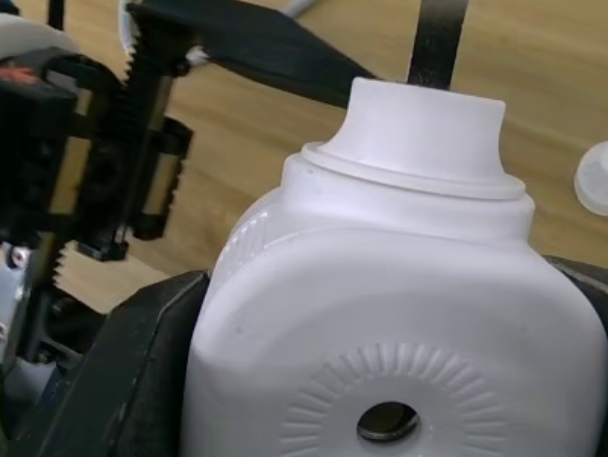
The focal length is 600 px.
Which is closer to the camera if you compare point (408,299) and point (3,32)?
For point (408,299) versus point (3,32), closer to the camera is point (408,299).
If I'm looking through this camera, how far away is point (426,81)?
The camera's distance to point (426,81) comes out to 8.4 cm.
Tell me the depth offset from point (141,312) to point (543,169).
How much farther point (543,169) is than point (141,312) from the camera: 16.0 cm.
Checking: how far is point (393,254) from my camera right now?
The photo places point (393,254) at a depth of 7.1 cm.
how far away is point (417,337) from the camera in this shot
Relative to the camera, point (417,337) sits at a depth of 7.1 cm.
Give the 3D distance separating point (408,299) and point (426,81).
The real-world distance between point (408,299) and point (426,81) is approximately 3.3 cm.
